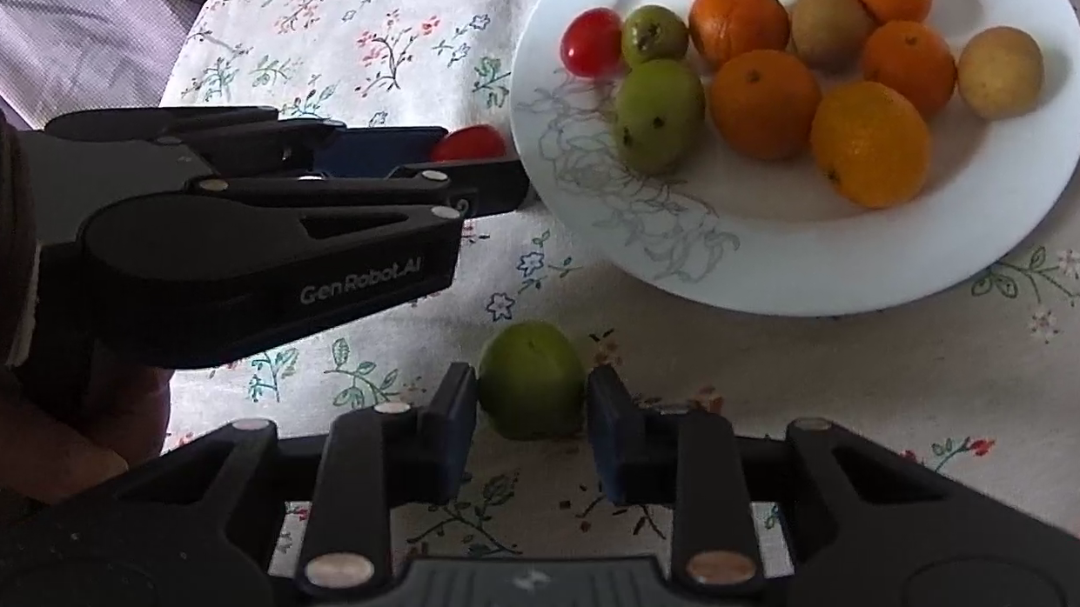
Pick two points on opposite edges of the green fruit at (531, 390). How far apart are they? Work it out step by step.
True size ≈ 2.7 cm
Edge pixels: (531, 322), (531, 438)
Size in pixels = 438 - 322 = 116 px
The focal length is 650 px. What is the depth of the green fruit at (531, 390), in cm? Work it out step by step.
Distance = focal length · true size / size in pixels = 650 · 2.7 / 116 = 15.1 cm
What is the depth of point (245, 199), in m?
0.142
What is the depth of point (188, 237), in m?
0.114
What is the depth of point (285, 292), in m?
0.118
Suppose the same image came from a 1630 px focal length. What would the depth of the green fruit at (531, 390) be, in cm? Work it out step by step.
Distance = focal length · true size / size in pixels = 1630 · 2.7 / 116 = 37.9 cm
